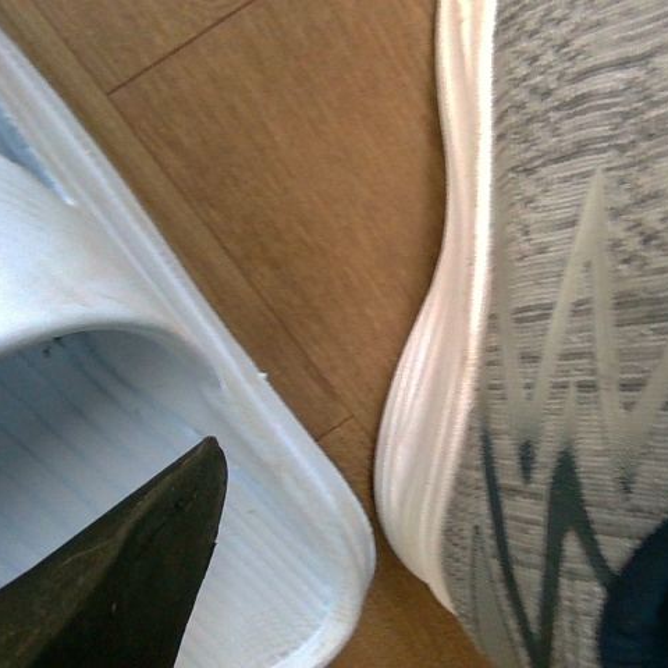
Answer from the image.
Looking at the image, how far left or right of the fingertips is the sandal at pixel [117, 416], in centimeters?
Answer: Roughly 7.7 cm to the left for the sandal at pixel [117, 416].
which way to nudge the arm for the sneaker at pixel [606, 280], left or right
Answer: Right, judging by the image.
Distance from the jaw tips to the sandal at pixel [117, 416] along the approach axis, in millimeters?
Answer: Approximately 30 mm.
